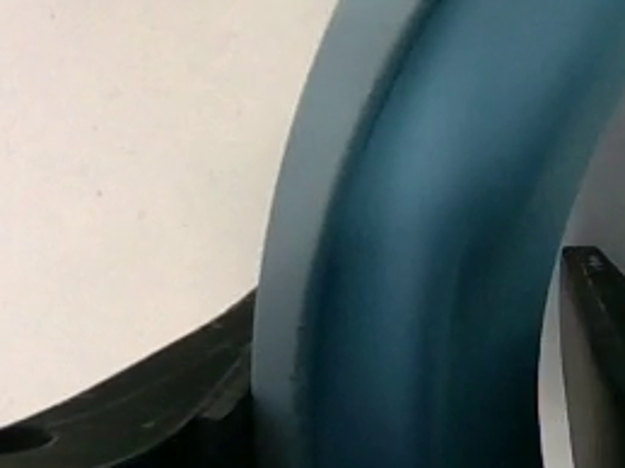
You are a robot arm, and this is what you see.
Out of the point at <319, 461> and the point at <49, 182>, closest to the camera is the point at <319, 461>.
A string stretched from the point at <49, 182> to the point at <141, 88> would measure 4.0 cm.
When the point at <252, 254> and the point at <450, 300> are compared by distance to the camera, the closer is the point at <450, 300>.
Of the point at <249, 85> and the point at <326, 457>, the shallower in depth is the point at <326, 457>.
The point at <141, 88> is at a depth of 18.2 cm.
